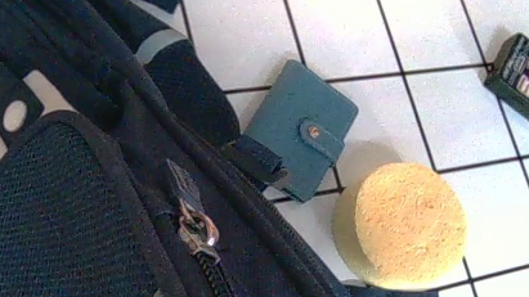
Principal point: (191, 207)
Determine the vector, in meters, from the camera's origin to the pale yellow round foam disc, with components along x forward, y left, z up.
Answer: [0.399, -0.162, -0.013]
